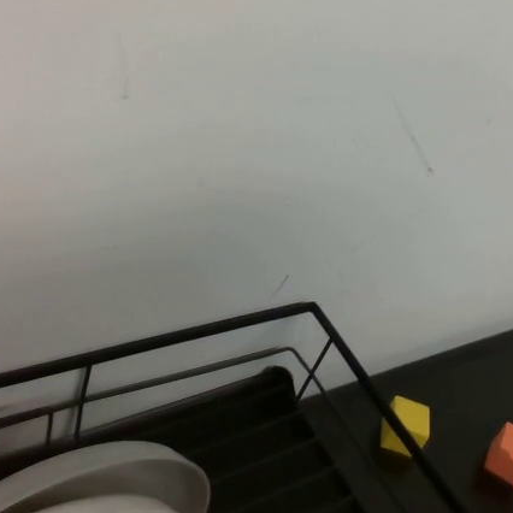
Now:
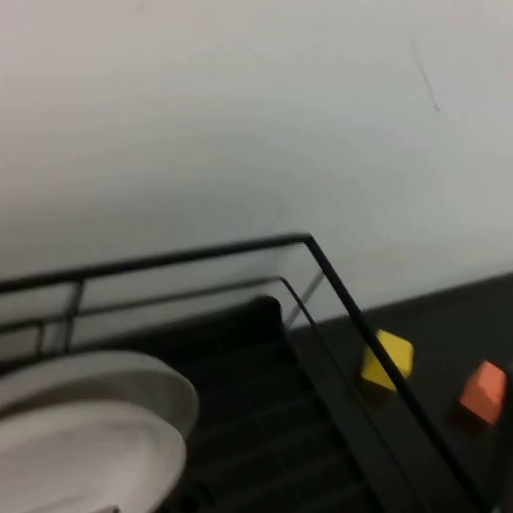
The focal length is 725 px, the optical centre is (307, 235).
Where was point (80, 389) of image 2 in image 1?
[89, 484]
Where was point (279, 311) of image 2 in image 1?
[291, 382]
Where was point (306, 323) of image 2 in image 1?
[317, 393]
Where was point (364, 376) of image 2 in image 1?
[383, 445]
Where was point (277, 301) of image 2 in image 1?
[288, 372]
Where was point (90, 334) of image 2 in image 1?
[100, 418]
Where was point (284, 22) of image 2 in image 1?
[278, 103]
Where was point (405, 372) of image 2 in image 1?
[422, 439]
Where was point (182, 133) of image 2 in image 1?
[183, 215]
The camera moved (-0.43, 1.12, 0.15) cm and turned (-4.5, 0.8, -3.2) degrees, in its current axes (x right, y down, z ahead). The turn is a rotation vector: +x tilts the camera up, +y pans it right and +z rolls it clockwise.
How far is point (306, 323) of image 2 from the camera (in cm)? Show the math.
In image 1: (317, 393)
Lens distortion: small
With the camera's turn undone = (317, 393) rotated by (4.5, -0.8, 3.2) degrees = (300, 334)
Shift in y = 334 − 323 = 11 px
Pixels from centre = 334 − 235 = 99 px
Depth = (focal length × move down − pixels from centre × move ahead) / shift = (725 × 1.12 − 99 × 0.15) / 11 = (812 − 14.85) / 11 = 797.15 / 11 = 72.5 cm
